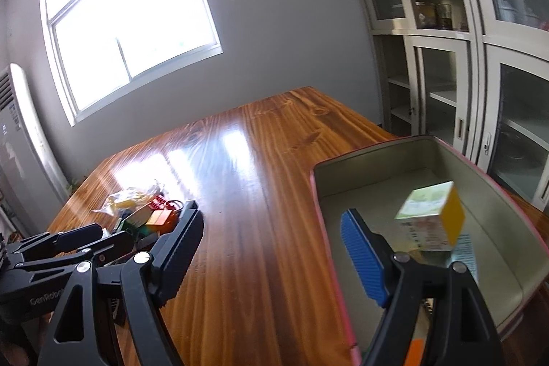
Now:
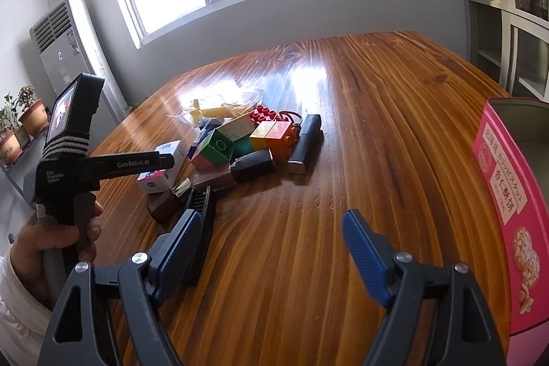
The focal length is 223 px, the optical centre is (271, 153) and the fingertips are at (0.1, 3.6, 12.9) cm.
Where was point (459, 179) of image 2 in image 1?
[298, 241]
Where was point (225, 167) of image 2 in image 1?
[132, 248]
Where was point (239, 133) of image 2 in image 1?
[142, 220]
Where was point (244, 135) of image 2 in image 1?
[145, 222]
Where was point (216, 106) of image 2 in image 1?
[126, 199]
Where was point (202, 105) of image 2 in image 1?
[117, 199]
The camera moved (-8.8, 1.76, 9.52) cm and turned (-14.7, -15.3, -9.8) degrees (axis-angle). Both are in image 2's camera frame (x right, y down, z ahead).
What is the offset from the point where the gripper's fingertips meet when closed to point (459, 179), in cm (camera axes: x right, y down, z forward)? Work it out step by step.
In image 1: (298, 241)
Lens distortion: too large to triangulate
Estimated depth ≈ 14.7 cm
Right of the camera ≈ 17.0 cm
Down from the camera ≈ 2.3 cm
Offset = (right, down, depth) − fingertips = (17.0, 2.3, 14.7) − (0.1, 3.6, 12.9) = (16.9, -1.3, 1.8) cm
Is that point where the fingertips would close? no
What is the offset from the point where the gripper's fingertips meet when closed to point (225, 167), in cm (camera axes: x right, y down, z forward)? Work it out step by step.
In image 1: (132, 248)
Lens distortion: too large to triangulate
Estimated depth ≈ 22.6 cm
Right of the camera = (x − centre x) × depth ÷ focal length = (225 − 271) × 22.6 ÷ 223 = -4.7 cm
Down from the camera = (y − centre y) × depth ÷ focal length = (167 − 153) × 22.6 ÷ 223 = 1.4 cm
Offset = (right, down, depth) − fingertips = (-4.7, 1.4, 22.6) − (0.1, 3.6, 12.9) = (-4.8, -2.2, 9.7) cm
Is that point where the fingertips would close? no
